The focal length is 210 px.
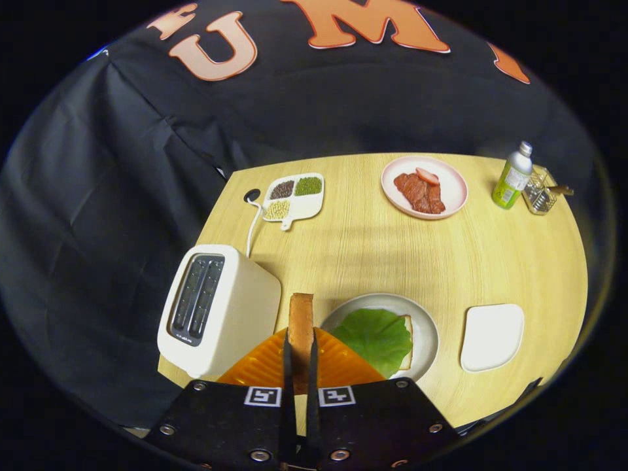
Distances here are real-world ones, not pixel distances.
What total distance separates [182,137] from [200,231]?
0.538m

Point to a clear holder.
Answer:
[540, 191]

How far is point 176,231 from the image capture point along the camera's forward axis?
87.6 cm

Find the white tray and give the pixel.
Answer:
(492, 336)

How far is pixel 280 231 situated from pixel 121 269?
0.678m

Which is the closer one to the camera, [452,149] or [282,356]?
[282,356]

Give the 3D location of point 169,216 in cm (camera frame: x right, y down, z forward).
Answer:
(-66.5, -11.1, 83.2)

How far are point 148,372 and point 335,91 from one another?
1399mm

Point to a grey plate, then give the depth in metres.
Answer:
(424,328), 0.289 metres

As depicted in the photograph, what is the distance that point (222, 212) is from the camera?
2.049ft

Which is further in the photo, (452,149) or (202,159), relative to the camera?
(202,159)

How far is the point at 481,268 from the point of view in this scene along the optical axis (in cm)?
32.3

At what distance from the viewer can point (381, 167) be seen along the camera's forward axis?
55.9 cm

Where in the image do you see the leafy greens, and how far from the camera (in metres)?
[376, 336], 0.293 metres

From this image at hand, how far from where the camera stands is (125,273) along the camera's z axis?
58.4 cm

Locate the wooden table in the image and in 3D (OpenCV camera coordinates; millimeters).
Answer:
(374, 255), at (120, 44, 413)

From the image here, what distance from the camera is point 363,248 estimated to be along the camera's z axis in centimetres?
42.8

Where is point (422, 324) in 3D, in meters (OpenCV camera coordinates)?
(0.183, 0.166, 0.293)

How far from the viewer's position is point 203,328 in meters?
0.229

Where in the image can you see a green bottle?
(511, 177)

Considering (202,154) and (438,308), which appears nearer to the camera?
(438,308)

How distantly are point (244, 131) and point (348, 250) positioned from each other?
0.731 meters

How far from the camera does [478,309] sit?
27.8 cm
